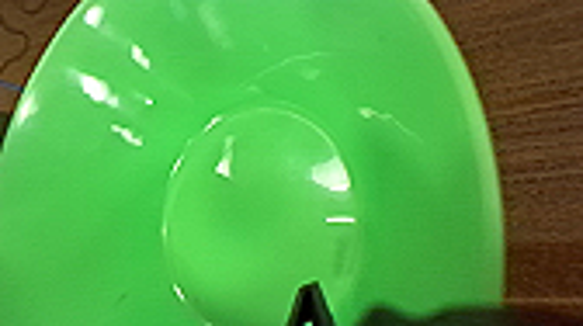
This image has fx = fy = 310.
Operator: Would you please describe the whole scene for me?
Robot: A shiny, bright green bowl fills most of the view, seen from above on a brown, wood-look surface. The dark tip of a gripper pokes in at the bottom edge, with a blurry dark shape to its right. Light reflects off the inside of the bowl in several white patches.
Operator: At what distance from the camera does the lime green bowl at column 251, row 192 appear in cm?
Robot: 18.7 centimeters
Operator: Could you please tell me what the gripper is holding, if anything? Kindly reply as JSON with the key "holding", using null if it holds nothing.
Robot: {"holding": null}
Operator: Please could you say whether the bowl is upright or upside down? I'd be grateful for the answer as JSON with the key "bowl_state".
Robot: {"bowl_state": "upright"}
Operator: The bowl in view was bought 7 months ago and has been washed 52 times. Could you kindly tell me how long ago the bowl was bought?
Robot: The bowl was bought 7 months ago.
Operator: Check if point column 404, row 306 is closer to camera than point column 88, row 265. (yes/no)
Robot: Yes
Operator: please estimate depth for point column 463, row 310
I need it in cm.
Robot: 6.5 centimeters
